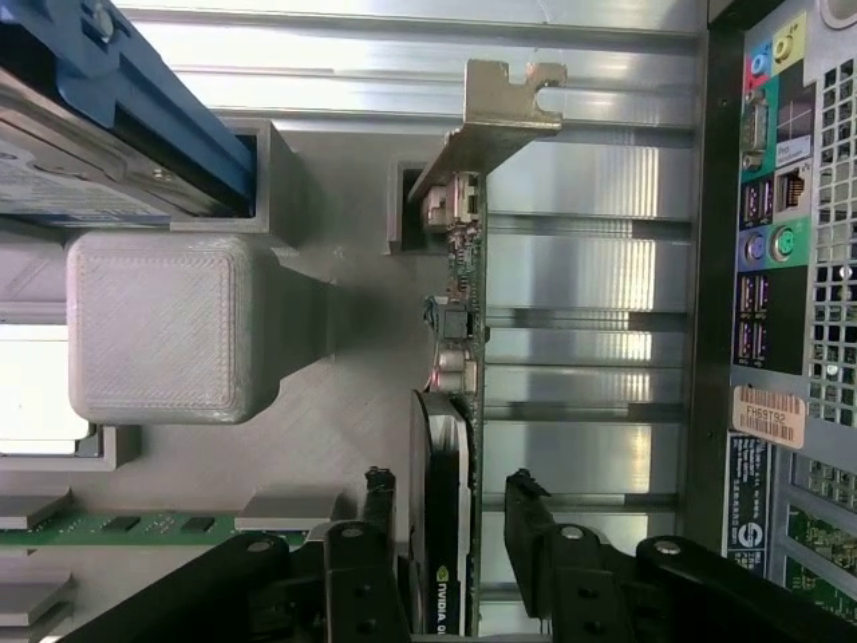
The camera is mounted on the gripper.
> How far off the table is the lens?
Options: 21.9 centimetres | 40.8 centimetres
21.9 centimetres
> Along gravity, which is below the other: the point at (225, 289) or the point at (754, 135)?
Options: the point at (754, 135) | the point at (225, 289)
the point at (754, 135)
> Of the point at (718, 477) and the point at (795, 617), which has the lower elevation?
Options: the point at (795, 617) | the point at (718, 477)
the point at (718, 477)
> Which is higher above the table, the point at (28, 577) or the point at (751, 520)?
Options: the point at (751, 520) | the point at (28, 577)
the point at (751, 520)
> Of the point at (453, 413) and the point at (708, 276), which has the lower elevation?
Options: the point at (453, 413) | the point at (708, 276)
the point at (708, 276)
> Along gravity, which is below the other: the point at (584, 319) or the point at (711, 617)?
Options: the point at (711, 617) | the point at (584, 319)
the point at (584, 319)
